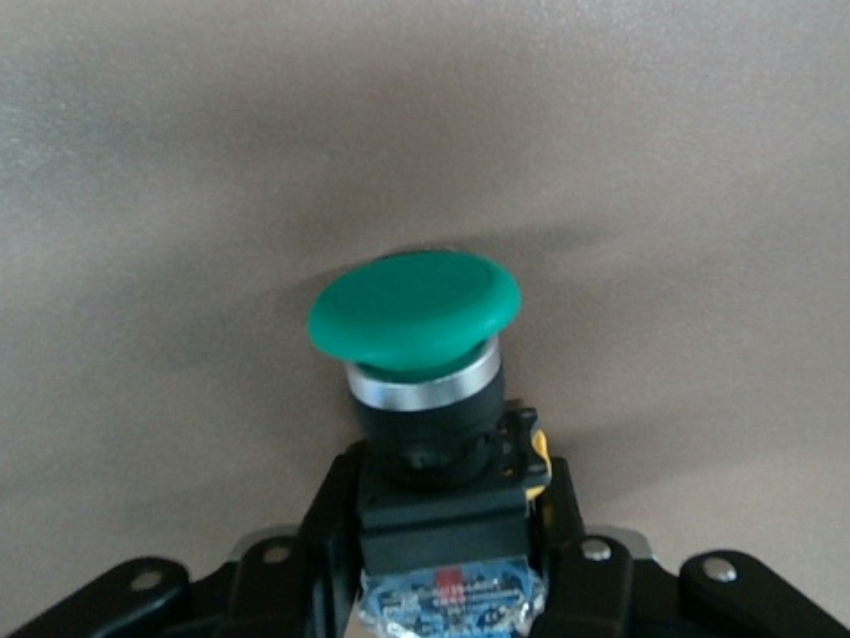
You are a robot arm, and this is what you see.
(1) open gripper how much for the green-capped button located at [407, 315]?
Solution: 3.7 cm
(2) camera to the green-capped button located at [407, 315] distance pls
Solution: 12.4 cm
